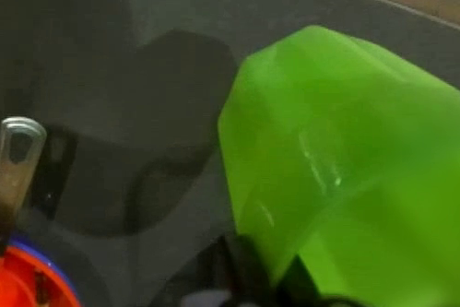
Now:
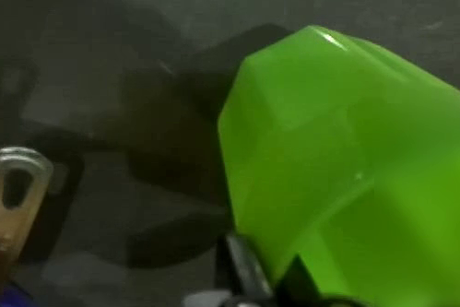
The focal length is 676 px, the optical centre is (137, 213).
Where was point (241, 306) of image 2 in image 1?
on the gripper
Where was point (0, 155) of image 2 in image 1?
[7, 123]
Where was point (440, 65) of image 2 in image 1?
hidden
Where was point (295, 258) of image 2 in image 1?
on the gripper
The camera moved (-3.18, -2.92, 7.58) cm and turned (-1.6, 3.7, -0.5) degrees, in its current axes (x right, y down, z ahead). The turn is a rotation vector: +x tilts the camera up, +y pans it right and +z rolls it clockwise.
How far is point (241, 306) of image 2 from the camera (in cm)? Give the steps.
In image 1: it moves with the camera, so can't triangulate
Depth ≈ 12.9 cm
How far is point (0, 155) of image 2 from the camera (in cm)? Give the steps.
In image 1: (7, 123)
Lens distortion: small
With the camera's turn undone = (7, 123) rotated by (1.6, -3.7, 0.5) degrees = (-39, 101)
Shift in y = 101 - 155 = -54 px
Pixels from centre = 101 - 213 = -112 px
Depth = (focal length * move down - pixels from centre * move ahead) / shift = (676 * (-2.92) - (-112) * 7.58) / (-54) = (-1973.92 - (-848.96)) / (-54) = -1124.96 / (-54) = 20.8 cm
